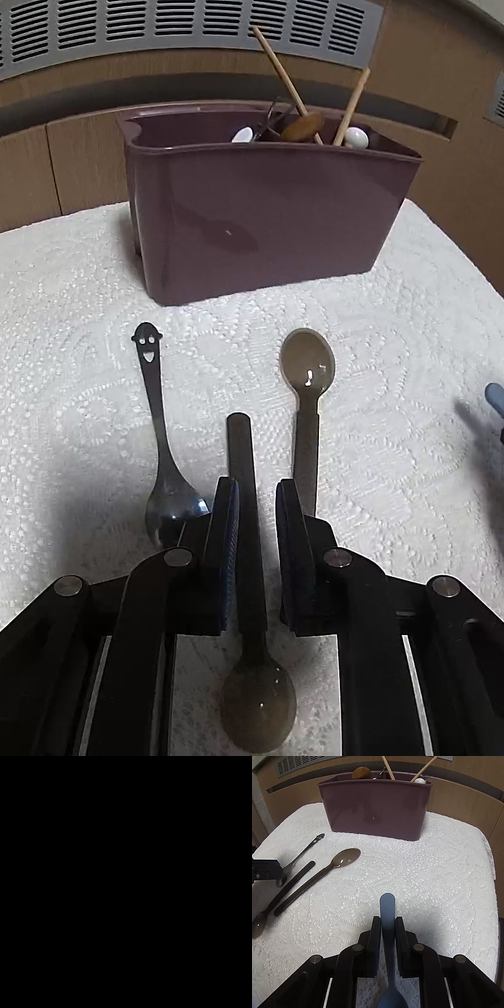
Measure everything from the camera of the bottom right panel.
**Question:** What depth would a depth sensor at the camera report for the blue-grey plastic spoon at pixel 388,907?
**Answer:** About 12.1cm

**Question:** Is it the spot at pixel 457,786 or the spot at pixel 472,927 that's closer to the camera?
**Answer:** The spot at pixel 472,927

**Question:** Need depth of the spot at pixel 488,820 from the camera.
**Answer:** About 24.1cm

